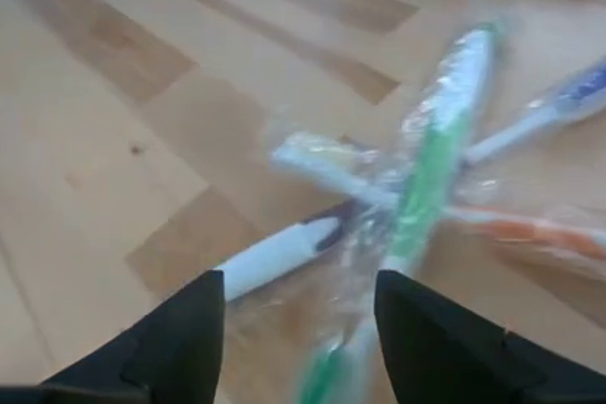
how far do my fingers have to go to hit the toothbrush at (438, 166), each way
47 millimeters to the right, then 15 millimeters up, then 54 millimeters forward

